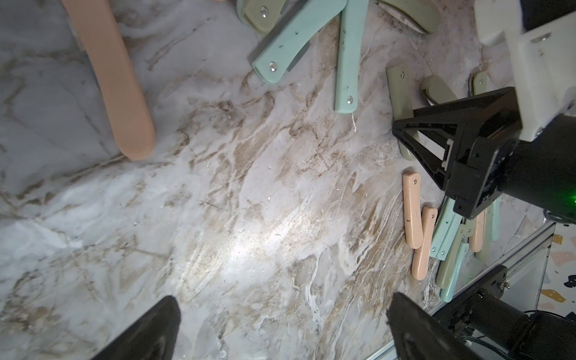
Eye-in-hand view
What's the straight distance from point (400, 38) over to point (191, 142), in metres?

Just about 0.222 metres.

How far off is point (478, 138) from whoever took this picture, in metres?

Around 0.148 metres.

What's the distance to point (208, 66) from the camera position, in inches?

I'd estimate 6.0 inches.

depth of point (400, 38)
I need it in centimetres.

I'd estimate 21.9 centimetres.

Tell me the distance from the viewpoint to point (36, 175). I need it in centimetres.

Maybe 12.6 centimetres.

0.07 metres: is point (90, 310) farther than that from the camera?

Yes.

